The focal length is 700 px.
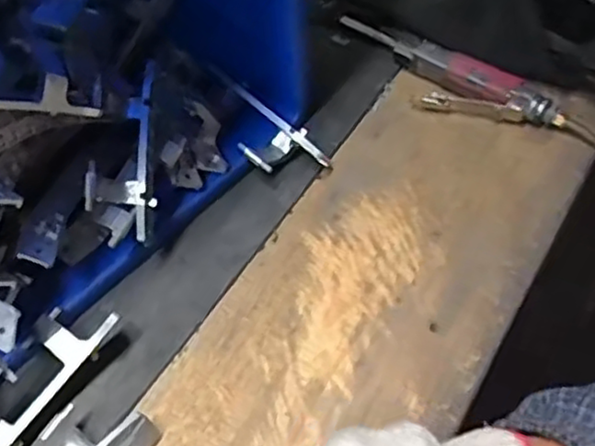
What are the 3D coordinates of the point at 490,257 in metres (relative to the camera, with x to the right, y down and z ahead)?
(0.149, 0.027, 0.565)

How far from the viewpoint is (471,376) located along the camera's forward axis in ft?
1.679

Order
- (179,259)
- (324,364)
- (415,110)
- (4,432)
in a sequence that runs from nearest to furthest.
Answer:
(4,432) < (324,364) < (179,259) < (415,110)

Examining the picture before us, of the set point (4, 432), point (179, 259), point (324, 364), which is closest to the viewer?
point (4, 432)

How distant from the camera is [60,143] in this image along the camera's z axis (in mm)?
582

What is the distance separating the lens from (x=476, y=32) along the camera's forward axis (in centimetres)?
70.6

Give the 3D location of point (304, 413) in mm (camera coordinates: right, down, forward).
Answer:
(4, 132, 496)

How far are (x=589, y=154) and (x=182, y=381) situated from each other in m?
0.400

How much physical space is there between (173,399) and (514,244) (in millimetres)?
289

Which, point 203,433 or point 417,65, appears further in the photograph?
point 417,65

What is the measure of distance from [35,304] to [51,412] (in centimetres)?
8.0

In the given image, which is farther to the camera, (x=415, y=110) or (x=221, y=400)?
(x=415, y=110)

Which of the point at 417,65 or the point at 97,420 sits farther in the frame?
the point at 417,65

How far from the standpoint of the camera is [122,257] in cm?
56.1

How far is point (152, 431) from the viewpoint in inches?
18.86

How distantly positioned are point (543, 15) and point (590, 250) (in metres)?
0.232

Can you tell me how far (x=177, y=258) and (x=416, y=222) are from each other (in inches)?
7.91

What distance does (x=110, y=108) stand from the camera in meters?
0.549

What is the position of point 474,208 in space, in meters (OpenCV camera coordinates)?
(0.145, -0.013, 0.596)

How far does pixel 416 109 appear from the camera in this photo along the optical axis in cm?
67.0

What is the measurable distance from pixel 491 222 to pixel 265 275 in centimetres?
18.9

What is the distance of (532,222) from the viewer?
0.587 metres

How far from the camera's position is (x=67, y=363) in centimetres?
49.2
